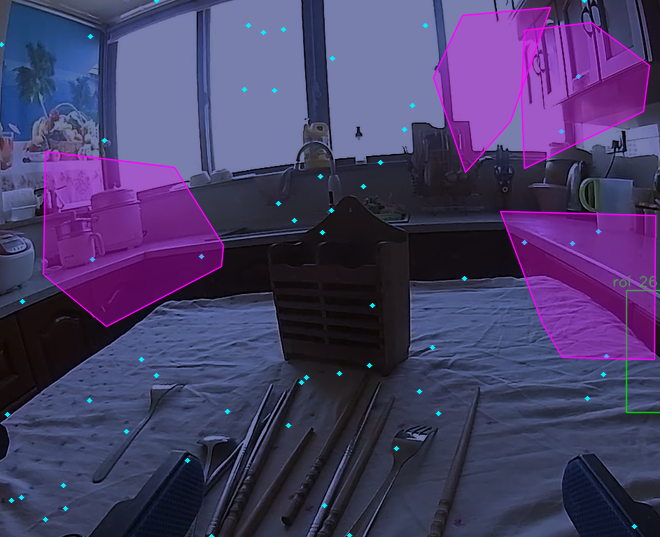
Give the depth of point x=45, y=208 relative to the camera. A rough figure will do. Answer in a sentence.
That's 68 inches.
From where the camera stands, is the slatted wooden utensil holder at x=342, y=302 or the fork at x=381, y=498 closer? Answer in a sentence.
The fork is nearer.
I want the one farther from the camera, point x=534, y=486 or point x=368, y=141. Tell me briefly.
Point x=368, y=141, by depth.
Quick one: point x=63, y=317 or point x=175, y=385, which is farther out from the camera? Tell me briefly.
Probably point x=63, y=317.
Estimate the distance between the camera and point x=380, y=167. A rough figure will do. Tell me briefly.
Roughly 78 inches.
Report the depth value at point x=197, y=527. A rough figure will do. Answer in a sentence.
I'd say 9 inches.
